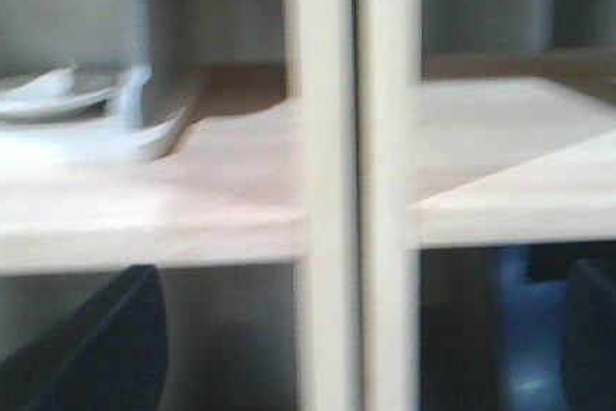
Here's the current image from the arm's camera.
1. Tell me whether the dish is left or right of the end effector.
Left
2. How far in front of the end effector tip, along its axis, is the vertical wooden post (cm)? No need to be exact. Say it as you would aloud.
Fourteen centimetres
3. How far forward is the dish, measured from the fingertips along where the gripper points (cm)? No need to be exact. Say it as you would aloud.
Thirty centimetres
